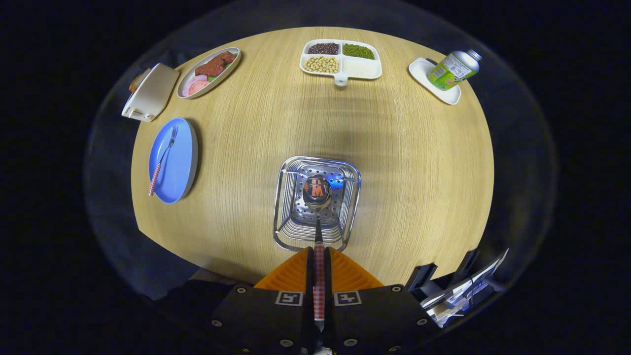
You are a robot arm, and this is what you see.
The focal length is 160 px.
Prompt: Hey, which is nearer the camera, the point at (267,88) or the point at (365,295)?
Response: The point at (365,295)

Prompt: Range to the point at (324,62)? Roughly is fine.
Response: ~21 cm

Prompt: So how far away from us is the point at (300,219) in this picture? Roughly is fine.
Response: ~23 cm

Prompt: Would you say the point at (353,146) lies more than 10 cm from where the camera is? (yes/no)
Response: Yes

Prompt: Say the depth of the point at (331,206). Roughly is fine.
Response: ~22 cm

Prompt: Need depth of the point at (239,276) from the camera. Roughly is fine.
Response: ~26 cm

